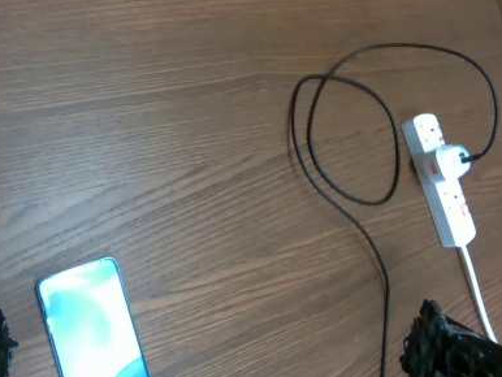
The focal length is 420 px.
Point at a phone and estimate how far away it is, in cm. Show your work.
Position in the image: (103, 371)
Edge pixels: (54, 357), (136, 333)
Size in pixels = sqrt((136 - 54)^2 + (357 - 333)^2) = 85 px
Physical size ≈ 7.5 cm
Distance = focal length * physical size / size in pixels = 420 * 7.5 / 85 = 37.1 cm
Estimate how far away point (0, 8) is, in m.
0.42
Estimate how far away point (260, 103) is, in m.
0.54
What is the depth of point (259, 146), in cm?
53.0
